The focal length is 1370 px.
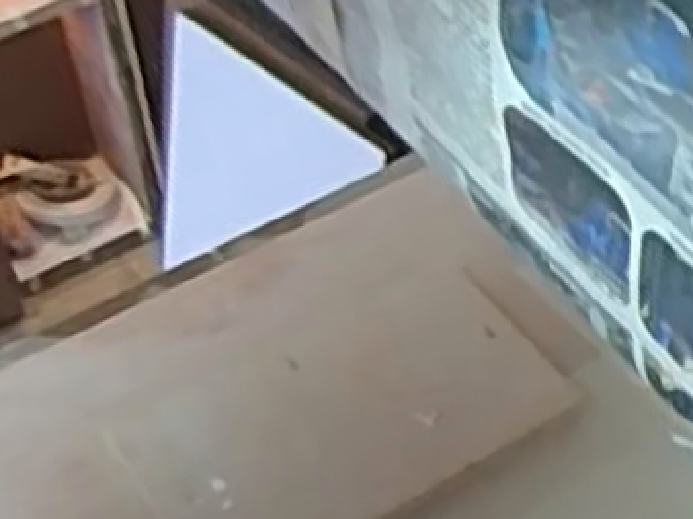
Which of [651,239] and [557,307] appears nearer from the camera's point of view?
[651,239]

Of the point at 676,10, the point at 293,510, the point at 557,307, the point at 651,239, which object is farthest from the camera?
the point at 557,307

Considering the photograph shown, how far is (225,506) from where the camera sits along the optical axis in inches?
32.07

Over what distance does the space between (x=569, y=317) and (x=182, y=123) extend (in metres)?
0.81

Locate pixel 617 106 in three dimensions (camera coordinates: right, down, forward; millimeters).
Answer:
(66, -38, 334)

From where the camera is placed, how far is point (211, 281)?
95.2 cm

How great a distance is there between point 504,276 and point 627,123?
1.924 feet

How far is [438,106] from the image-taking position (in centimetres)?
43.8

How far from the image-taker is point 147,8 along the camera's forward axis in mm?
1641

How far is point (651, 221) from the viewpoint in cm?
34.4

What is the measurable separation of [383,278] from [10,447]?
0.868 feet

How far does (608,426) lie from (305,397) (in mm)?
193

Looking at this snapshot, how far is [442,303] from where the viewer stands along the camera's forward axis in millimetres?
913

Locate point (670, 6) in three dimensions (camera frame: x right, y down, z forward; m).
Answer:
(0.071, -0.055, 0.301)

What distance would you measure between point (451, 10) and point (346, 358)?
52.4 centimetres

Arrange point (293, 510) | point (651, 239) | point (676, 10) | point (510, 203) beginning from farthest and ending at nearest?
point (293, 510) → point (510, 203) → point (651, 239) → point (676, 10)

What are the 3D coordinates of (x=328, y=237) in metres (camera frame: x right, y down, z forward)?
(-0.012, -0.016, 0.986)

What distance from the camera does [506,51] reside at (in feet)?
1.22

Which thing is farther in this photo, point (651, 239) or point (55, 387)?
point (55, 387)

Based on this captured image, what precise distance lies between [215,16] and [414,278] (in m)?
0.72

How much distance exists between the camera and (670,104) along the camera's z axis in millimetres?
316

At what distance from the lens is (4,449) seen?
2.837 feet
